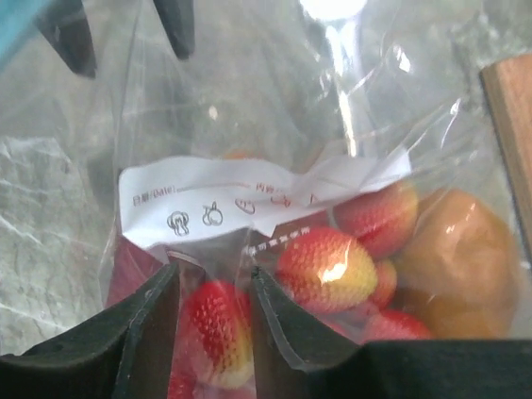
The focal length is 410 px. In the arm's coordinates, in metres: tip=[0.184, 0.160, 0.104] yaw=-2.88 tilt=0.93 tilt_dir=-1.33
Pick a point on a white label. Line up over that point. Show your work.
White label: at (244, 198)
Going straight down, the gripper lands at: (212, 274)
Gap right in the picture ≈ 0.012 m
Gap up in the picture ≈ 0.031 m
Picture right, in the arm's axes = (cos(yaw), sin(yaw)) = (cos(-2.88), sin(-2.88)) = (-0.966, -0.259)
Picture up, in the arm's axes = (-sin(yaw), cos(yaw)) = (0.259, -0.966)
Move = gap right × picture right + gap up × picture up = 0.012 × (-0.966, -0.259) + 0.031 × (0.259, -0.966) = (-0.004, -0.033) m
New position = tip + move = (0.184, 0.160) + (-0.004, -0.033) = (0.180, 0.127) m
Length of the move = √((-0.004)² + (-0.033)²) = 0.033 m
Lined up before moving (within 0.02 m)? 0.033 ≥ 0.02, so no
